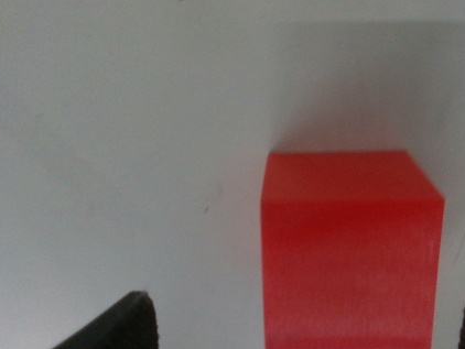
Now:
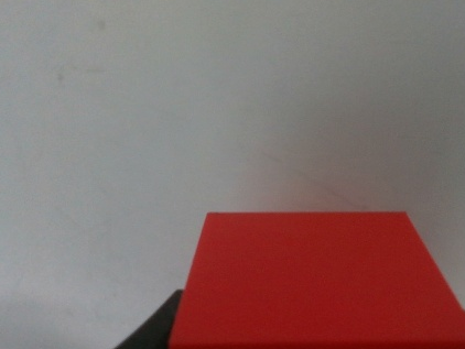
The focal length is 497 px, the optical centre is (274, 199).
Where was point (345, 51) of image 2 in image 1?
out of view
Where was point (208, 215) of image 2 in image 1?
moved
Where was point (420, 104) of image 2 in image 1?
out of view
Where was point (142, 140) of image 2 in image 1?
out of view
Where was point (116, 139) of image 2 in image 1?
out of view
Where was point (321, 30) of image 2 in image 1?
out of view
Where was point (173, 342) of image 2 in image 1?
on the gripper
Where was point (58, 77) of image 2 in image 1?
out of view
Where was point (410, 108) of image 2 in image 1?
out of view
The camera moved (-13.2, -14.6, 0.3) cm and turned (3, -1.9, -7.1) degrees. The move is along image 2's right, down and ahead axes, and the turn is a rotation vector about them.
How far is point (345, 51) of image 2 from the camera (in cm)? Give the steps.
Match in image 1: out of view, so can't triangulate
Depth by eye ≈ 13.2 cm
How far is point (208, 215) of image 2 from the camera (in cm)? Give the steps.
Match in image 1: it moved, so can't triangulate
Depth by eye ≈ 12.2 cm
